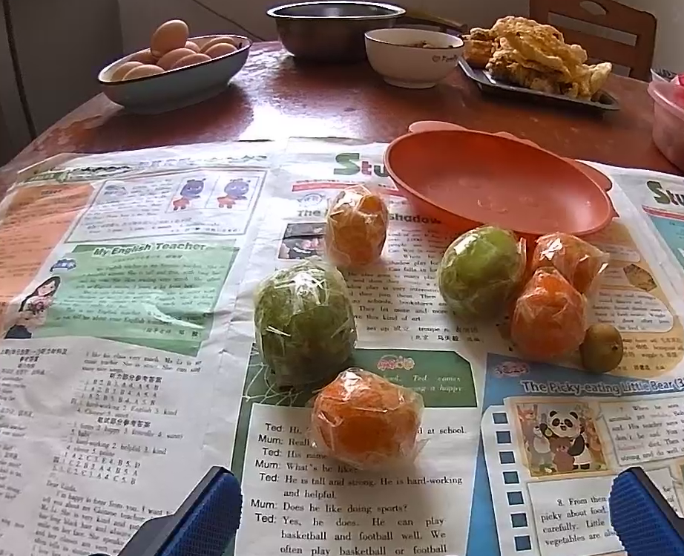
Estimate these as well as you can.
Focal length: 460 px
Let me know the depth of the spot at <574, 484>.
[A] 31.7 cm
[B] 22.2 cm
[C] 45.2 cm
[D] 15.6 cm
[D] 15.6 cm

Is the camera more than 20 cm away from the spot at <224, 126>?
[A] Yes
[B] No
[A] Yes

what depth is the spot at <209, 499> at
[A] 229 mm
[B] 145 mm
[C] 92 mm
[C] 92 mm

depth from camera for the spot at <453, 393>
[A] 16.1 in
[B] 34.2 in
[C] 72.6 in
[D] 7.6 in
[D] 7.6 in

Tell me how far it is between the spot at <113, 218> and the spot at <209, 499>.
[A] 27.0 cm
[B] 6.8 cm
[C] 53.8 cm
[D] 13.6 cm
[A] 27.0 cm

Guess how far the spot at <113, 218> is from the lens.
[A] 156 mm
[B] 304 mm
[B] 304 mm

